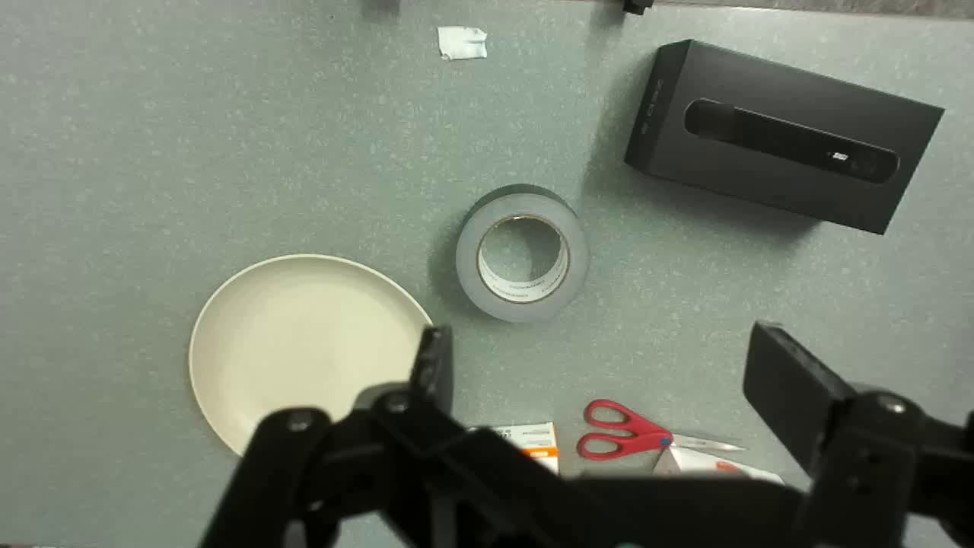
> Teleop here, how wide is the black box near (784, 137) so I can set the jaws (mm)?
Approximately 97 mm.
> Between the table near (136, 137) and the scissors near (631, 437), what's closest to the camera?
Going with the table.
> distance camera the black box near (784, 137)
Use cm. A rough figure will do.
Its depth is about 41 cm.
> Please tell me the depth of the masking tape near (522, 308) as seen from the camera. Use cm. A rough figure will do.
The masking tape near (522, 308) sits about 50 cm away.
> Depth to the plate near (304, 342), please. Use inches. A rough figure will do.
Roughly 22 in from the viewpoint.
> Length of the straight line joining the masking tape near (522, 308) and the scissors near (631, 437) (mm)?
roughly 212 mm
